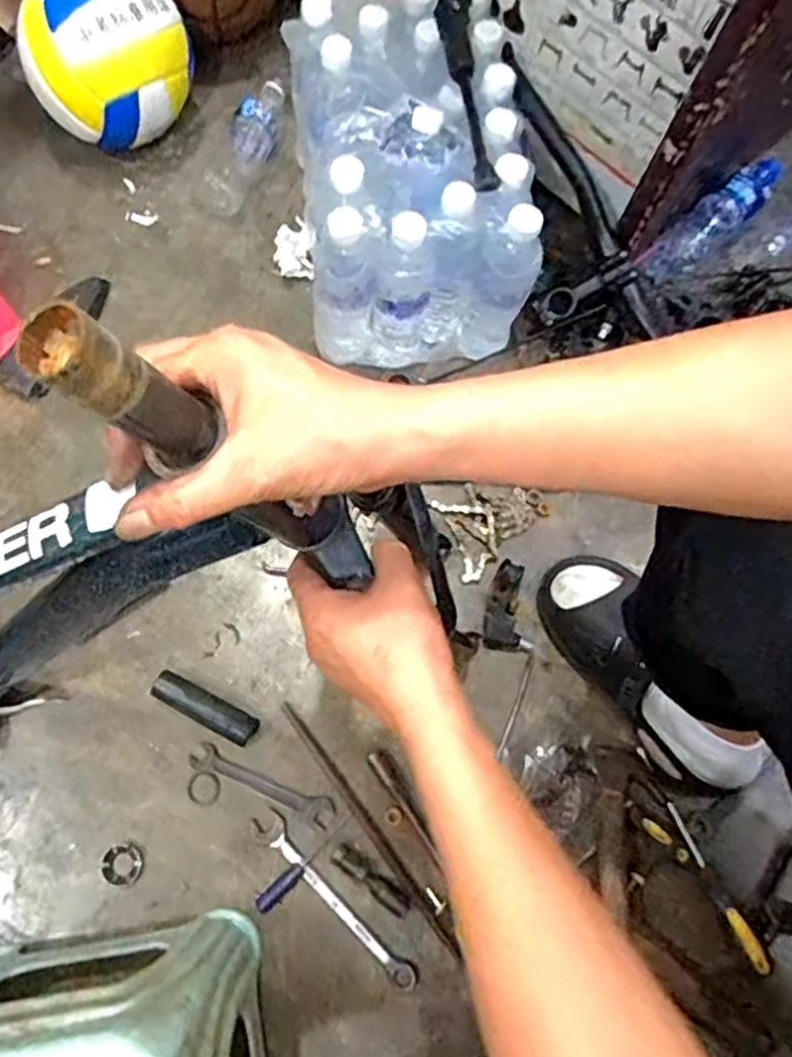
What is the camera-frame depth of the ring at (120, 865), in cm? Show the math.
Opposite edges: (125, 842), (125, 888)
Actual size parallel to the image plane ~ 4.7 cm
Apparent size = 888 - 842 = 46 px
Focal length ~ 710 px
Depth = focal length * actual size / apparent size = 710 * 4.7 / 46 = 72.5 cm
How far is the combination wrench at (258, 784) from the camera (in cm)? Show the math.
Opposite edges: (193, 753), (336, 819)
Actual size parallel to the image plane ~ 16.4 cm
Apparent size = sqrt((336 - 193)**2 + (819 - 753)**2) = 157 px
Depth = focal length * actual size / apparent size = 710 * 16.4 / 157 = 74.2 cm
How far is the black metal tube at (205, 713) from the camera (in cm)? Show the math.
Opposite edges: (154, 681), (256, 736)
Actual size parallel to the image plane ~ 12.3 cm
Apparent size = sqrt((256 - 154)**2 + (736 - 681)**2) = 116 px
Depth = focal length * actual size / apparent size = 710 * 12.3 / 116 = 75.3 cm
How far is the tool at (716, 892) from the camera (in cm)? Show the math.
Opposite edges: (668, 812), (772, 967)
Actual size parallel to the image plane ~ 18.2 cm
Apparent size = sqrt((772 - 668)**2 + (967 - 812)**2) = 187 px
Depth = focal length * actual size / apparent size = 710 * 18.2 / 187 = 69.1 cm
